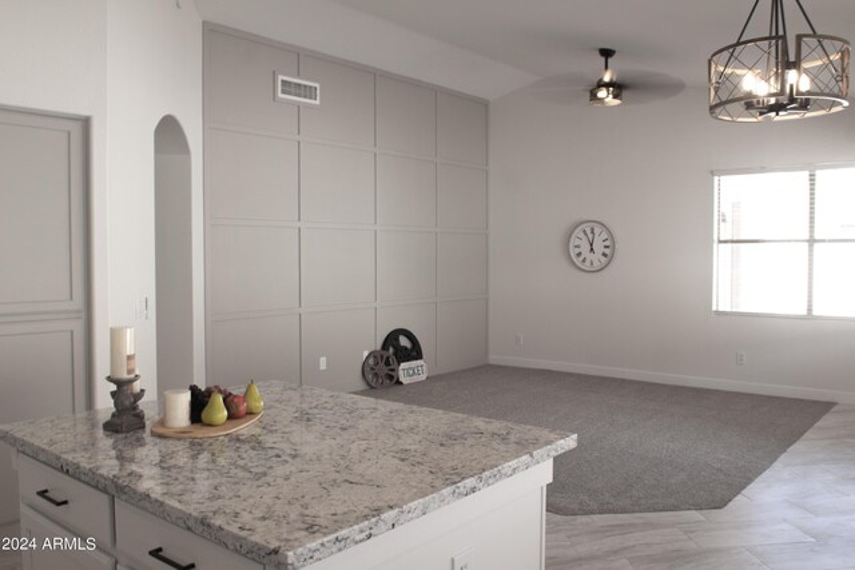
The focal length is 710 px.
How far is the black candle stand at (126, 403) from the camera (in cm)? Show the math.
Edge pixels: (123, 377), (123, 433)
Actual size ≈ 16.0 cm
Size in pixels = 433 - 377 = 56 px
Distance = focal length * actual size / size in pixels = 710 * 16.0 / 56 = 202.9 cm
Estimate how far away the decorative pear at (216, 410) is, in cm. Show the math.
Edge pixels: (215, 390), (215, 426)
Actual size ≈ 10.1 cm
Size in pixels = 426 - 390 = 36 px
Distance = focal length * actual size / size in pixels = 710 * 10.1 / 36 = 199.2 cm
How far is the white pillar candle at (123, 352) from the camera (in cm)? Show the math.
Edge pixels: (123, 325), (123, 378)
Actual size ≈ 14.8 cm
Size in pixels = 378 - 325 = 53 px
Distance = focal length * actual size / size in pixels = 710 * 14.8 / 53 = 198.3 cm
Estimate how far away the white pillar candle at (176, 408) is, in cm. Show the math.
Edge pixels: (177, 388), (177, 428)
Actual size ≈ 11.2 cm
Size in pixels = 428 - 388 = 40 px
Distance = focal length * actual size / size in pixels = 710 * 11.2 / 40 = 198.8 cm
